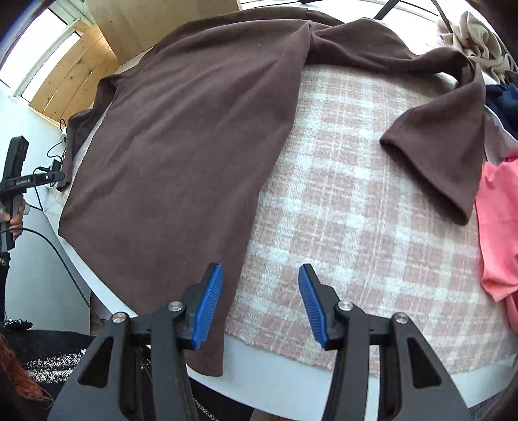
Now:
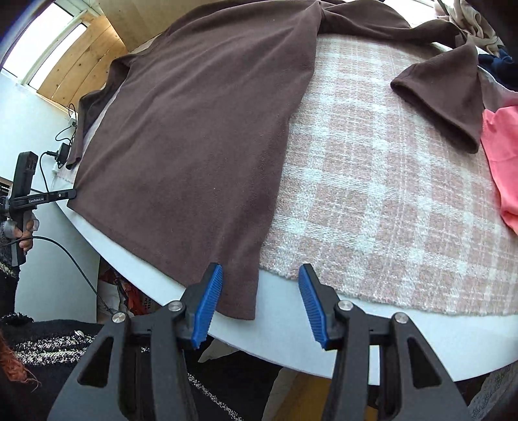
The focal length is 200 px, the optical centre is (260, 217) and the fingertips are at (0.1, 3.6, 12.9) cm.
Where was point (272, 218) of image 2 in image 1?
[238, 294]
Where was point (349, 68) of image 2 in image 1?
[334, 115]
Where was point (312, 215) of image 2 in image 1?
[275, 296]
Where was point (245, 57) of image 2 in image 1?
[224, 96]
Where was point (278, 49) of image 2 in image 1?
[258, 89]
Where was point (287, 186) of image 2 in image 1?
[254, 264]
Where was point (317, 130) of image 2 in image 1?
[289, 203]
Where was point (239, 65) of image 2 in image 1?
[218, 106]
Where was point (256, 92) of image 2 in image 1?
[231, 147]
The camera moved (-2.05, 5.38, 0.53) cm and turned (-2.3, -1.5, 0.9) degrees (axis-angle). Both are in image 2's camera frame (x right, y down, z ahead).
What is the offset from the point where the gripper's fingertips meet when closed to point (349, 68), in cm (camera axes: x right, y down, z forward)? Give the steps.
In image 1: (334, 115)
Lens distortion: too large to triangulate
Estimated depth ≈ 15.1 cm
Right of the camera ≈ 9.4 cm
Down from the camera ≈ -15.8 cm
From the fingertips = (right, down, depth) - fingertips = (9.4, -15.8, 15.1) - (0.1, 3.6, 12.9) = (9.3, -19.4, 2.2) cm
Would the fingertips close on that exact spot? no
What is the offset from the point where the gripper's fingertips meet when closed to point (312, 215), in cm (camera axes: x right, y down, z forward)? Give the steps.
In image 1: (275, 296)
Lens distortion: small
Corrected for the turn = (275, 296) rotated by (2.3, 1.5, -0.9) degrees = (281, 287)
Disparity in y = 287 - 215 = 72 px
Pixels from centre = 287 - 217 = 70 px
Depth = (focal length · move down - pixels from centre · move ahead) / disparity = (200 · 5.38 - 70 · 0.53) / 72 = (1076 - 37.1) / 72 = 1038.9 / 72 = 14.4 cm
Right of the camera ≈ 3.9 cm
Down from the camera ≈ -0.2 cm
From the fingertips = (right, down, depth) - fingertips = (3.9, -0.2, 14.4) - (0.1, 3.6, 12.9) = (3.8, -3.8, 1.5) cm
Would the fingertips close on that exact spot? no
